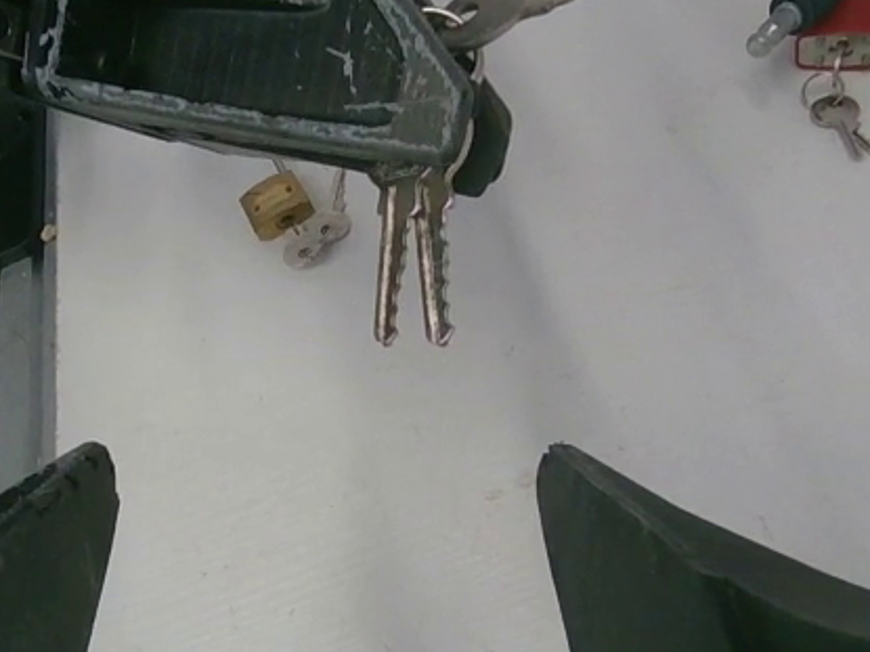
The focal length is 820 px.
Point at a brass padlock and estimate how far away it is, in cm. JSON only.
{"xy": [275, 206], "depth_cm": 38.6}
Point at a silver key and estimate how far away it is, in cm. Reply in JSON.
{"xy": [833, 112], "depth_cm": 31.4}
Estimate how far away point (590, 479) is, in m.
0.12
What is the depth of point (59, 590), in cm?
11.8
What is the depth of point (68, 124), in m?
0.50
